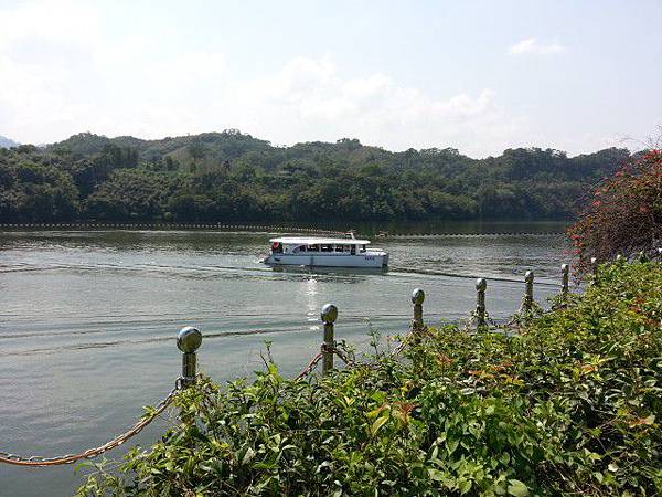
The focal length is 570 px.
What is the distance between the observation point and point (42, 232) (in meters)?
63.1

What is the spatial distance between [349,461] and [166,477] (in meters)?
0.97

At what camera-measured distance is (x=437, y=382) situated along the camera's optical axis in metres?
3.28

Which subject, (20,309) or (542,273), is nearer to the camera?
(20,309)

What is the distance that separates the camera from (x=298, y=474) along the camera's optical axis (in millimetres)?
2930

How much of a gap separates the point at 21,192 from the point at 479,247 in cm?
6252

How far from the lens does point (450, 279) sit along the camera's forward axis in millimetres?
30234

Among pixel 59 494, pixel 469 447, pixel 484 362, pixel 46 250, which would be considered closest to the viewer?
pixel 469 447

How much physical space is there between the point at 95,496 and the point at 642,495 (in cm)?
297

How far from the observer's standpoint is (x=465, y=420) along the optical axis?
2.83 meters

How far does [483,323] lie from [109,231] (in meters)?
64.5

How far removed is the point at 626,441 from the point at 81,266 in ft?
114

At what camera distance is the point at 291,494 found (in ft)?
9.45

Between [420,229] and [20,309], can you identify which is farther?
[420,229]

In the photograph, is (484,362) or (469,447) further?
(484,362)

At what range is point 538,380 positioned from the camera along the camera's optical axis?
3867 millimetres

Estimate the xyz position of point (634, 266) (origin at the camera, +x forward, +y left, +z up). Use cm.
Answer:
(914, -484, -29)

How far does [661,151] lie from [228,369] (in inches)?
445

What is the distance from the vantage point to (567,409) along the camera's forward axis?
336cm

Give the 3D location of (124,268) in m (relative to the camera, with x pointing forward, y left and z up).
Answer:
(33.47, 12.07, -1.19)

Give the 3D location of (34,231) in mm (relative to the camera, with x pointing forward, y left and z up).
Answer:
(64812, 33459, 1932)

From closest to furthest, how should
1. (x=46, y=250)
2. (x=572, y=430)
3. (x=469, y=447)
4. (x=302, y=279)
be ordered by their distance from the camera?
(x=469, y=447)
(x=572, y=430)
(x=302, y=279)
(x=46, y=250)

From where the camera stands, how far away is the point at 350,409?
3107 millimetres
